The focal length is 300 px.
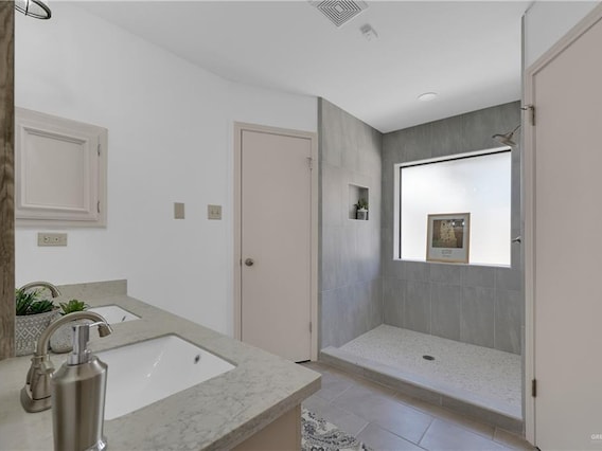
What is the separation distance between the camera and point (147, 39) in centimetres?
195

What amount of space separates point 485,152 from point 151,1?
307cm

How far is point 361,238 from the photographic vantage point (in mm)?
3310

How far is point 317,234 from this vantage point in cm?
274

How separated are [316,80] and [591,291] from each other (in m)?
2.21

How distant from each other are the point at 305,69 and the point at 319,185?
969 mm

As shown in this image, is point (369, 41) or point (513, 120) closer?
point (369, 41)

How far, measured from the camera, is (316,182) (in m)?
2.72

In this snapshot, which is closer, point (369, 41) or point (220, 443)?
point (220, 443)

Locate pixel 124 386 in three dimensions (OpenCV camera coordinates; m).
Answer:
(-0.55, 0.51, 0.95)

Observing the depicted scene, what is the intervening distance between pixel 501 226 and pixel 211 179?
9.14 feet

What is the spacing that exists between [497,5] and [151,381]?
2419 mm

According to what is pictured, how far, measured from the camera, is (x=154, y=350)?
1.05 metres

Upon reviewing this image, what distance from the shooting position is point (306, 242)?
2.71 metres

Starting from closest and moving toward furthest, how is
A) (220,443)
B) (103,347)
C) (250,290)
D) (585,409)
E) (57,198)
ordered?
(220,443) < (103,347) < (585,409) < (57,198) < (250,290)

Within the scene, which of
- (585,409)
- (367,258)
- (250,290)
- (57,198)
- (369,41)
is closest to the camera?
(585,409)

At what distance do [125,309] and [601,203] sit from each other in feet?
7.05

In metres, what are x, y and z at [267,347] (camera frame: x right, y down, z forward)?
(-0.28, 1.05, 2.55)

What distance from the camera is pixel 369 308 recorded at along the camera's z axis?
3438mm

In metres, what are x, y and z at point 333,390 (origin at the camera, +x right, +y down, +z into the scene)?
(0.25, 1.23, 2.20)

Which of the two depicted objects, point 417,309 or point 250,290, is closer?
point 250,290

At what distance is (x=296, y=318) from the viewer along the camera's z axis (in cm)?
266

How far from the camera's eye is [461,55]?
2045 millimetres
